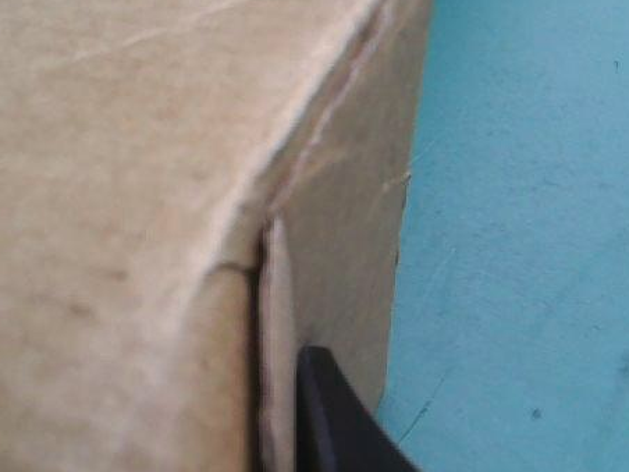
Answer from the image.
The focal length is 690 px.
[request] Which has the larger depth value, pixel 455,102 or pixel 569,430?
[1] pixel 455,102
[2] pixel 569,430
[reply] 1
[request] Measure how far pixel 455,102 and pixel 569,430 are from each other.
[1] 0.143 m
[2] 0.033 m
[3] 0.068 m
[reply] 1
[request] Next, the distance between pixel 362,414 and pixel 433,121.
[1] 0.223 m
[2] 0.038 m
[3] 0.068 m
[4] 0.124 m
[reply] 1
